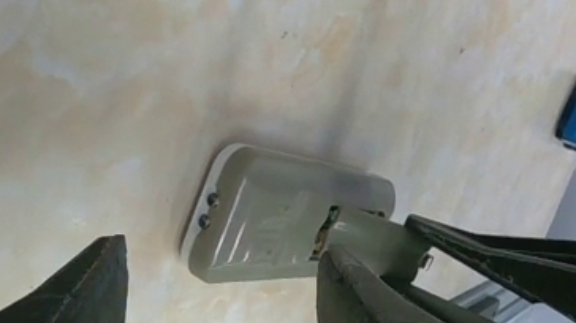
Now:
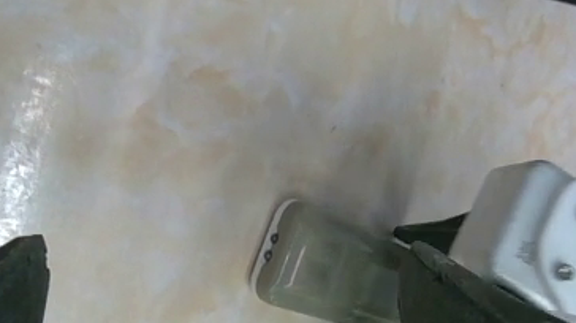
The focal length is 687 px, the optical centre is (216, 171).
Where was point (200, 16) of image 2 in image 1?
out of view
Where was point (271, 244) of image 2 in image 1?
[207, 207]
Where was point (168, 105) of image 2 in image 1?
[52, 41]
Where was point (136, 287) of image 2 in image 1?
hidden
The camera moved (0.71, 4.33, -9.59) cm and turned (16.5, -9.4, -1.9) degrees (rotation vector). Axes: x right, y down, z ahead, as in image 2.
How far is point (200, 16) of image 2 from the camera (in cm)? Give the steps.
In image 1: out of view, so can't triangulate
Depth by eye ≈ 27.2 cm
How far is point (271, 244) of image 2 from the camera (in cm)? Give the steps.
In image 1: (207, 207)
Lens distortion: small
Corrected for the turn = (207, 207) rotated by (-16.5, 9.4, 1.9) degrees = (319, 418)
Disparity in y = 418 - 244 = 174 px
Pixels from centre = 418 - 171 = 247 px
Depth = (focal length * move down - pixels from centre * move ahead) / disparity = (687 * 4.33 - 247 * (-9.59)) / 174 = (2974.71 - (-2368.73)) / 174 = 5343.44 / 174 = 30.7 cm
